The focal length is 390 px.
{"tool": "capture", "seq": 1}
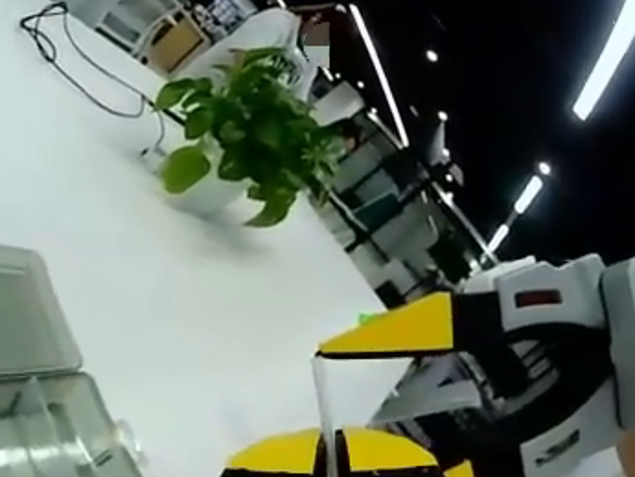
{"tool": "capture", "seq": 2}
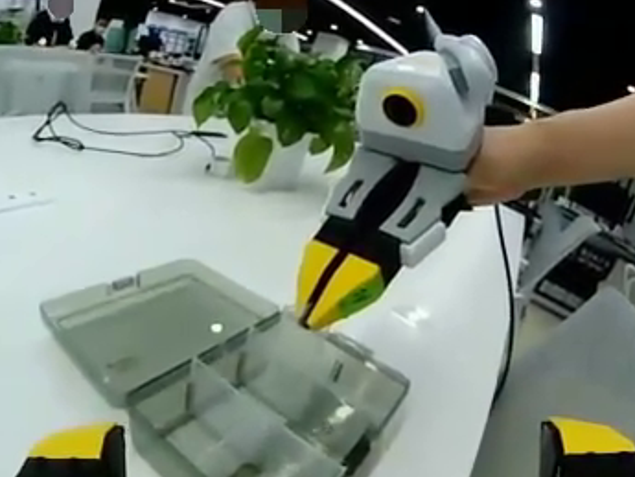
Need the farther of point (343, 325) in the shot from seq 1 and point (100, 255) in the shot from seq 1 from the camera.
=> Point (343, 325) in the shot from seq 1
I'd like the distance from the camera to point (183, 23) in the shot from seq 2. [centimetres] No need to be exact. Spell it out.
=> Four hundred ninety-three centimetres
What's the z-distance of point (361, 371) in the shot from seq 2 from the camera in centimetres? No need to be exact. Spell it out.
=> Twenty-eight centimetres
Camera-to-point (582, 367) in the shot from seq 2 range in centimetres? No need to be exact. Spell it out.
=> Twenty-eight centimetres
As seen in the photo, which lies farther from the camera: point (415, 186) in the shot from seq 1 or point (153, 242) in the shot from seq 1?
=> Point (415, 186) in the shot from seq 1
